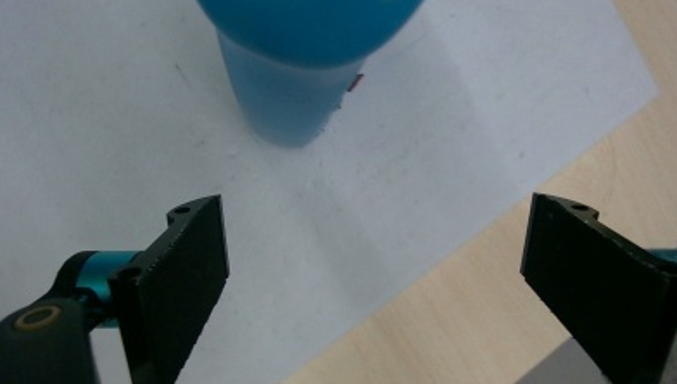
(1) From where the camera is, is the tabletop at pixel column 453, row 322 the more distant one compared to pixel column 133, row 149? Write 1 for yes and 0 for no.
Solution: 1
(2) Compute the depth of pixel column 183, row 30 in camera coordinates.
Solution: around 0.213 meters
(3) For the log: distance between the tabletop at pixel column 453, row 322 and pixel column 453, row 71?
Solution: around 0.170 meters
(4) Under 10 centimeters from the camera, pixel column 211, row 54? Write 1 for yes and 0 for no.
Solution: 0
